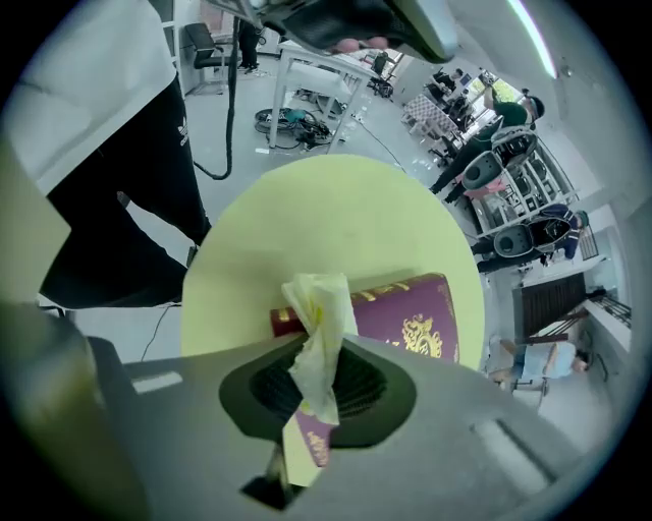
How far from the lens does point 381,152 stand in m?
1.658

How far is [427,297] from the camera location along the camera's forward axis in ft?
0.502

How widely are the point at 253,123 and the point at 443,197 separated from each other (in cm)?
256.6

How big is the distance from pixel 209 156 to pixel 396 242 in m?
1.453

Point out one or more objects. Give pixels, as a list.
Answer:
- crumpled pale yellow cloth [320, 336]

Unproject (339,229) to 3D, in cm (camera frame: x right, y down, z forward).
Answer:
(2.4, -3.9, 21.1)

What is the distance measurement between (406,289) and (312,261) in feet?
0.376

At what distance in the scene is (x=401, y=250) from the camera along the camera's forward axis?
9.18 inches

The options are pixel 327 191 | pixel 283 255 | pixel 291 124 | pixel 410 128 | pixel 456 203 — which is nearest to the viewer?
pixel 283 255

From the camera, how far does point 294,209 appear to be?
200 mm

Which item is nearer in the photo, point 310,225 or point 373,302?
point 373,302

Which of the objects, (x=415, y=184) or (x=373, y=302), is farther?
(x=415, y=184)

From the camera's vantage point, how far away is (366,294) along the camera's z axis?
144 mm

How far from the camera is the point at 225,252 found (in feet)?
0.551

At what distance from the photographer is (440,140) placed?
225.2 centimetres

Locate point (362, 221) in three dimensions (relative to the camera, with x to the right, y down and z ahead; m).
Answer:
(0.060, -0.054, 0.225)

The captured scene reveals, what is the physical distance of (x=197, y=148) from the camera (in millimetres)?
899

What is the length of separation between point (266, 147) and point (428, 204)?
1.324 meters
